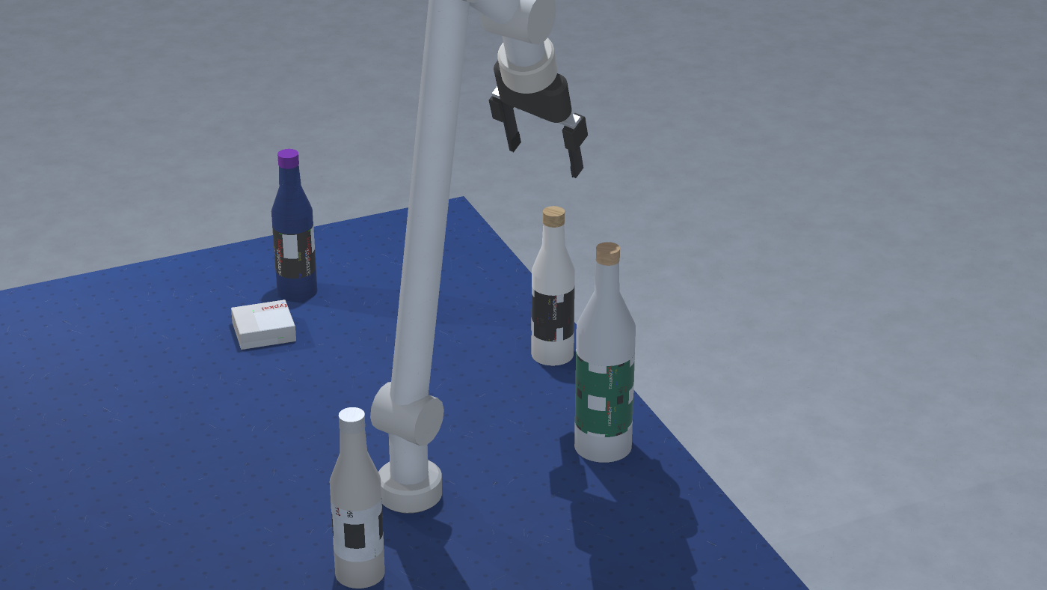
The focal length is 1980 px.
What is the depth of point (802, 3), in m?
5.916
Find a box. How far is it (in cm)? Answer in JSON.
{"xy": [263, 324], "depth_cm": 283.9}
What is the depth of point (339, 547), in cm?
235.2
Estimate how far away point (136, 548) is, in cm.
244.0
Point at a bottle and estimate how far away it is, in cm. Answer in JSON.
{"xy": [605, 366], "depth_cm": 251.8}
